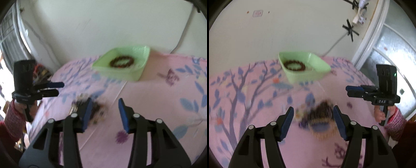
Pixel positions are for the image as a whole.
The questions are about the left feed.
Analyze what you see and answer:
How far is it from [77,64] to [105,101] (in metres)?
0.41

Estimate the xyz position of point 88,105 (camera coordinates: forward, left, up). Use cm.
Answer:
(9.9, 2.1, -3.0)

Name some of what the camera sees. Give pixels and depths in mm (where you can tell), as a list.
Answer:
- bracelet (121, 61)
- pink cloth (161, 98): 145 mm

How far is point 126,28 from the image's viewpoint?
0.25 meters

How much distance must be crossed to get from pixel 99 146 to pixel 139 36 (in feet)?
1.18

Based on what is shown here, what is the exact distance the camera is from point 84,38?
385 millimetres

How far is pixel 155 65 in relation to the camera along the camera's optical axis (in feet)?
0.75

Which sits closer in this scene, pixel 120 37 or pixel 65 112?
pixel 65 112

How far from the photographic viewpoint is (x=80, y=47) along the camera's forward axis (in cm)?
45.3

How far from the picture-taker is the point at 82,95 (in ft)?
0.84

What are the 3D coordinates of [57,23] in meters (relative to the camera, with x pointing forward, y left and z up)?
(0.364, 0.329, 0.400)

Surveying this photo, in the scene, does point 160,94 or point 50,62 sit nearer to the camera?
point 160,94

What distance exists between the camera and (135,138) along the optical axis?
4.9 cm

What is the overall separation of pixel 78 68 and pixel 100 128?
38.6 cm

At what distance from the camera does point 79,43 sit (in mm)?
435

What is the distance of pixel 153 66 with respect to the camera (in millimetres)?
233

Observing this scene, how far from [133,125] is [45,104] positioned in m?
0.42

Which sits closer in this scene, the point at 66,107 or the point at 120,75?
the point at 120,75
